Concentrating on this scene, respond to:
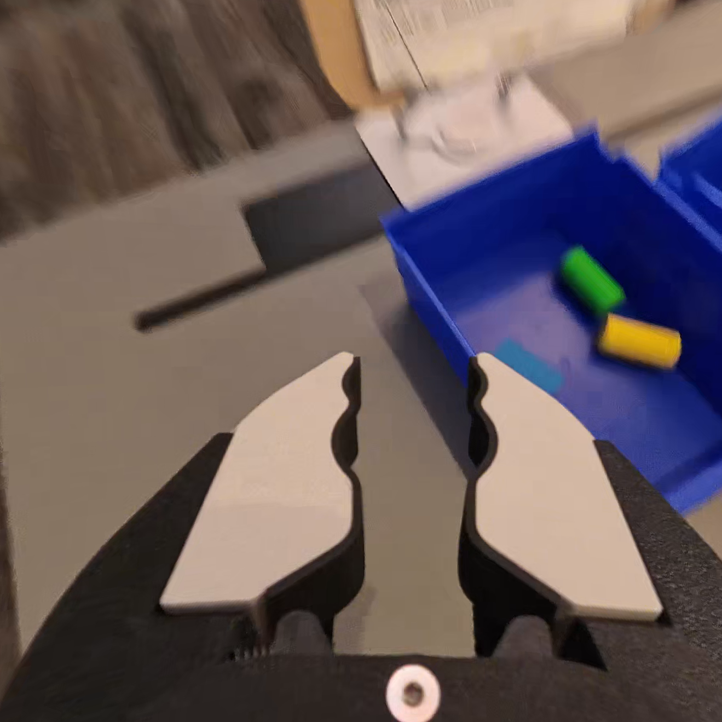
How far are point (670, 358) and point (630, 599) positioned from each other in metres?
0.373

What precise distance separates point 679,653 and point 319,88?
2048 mm

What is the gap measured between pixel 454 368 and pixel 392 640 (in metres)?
0.219

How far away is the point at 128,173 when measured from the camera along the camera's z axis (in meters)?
1.715

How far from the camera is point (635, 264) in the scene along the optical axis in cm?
38.1

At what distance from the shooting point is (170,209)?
1.770 feet

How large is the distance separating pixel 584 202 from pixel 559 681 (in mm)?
453

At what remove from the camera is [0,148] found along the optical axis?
1.873m

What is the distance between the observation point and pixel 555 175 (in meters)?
0.396

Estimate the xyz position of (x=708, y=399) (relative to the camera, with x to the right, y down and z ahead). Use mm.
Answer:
(307, 35, 348)

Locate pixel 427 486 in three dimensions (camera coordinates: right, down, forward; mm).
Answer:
(58, 106, 357)

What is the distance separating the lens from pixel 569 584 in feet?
0.196

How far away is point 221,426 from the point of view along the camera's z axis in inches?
16.13

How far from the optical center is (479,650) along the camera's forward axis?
0.296m

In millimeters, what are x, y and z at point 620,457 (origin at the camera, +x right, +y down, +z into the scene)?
(53, 20, 82)

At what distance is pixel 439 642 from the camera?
0.304 metres
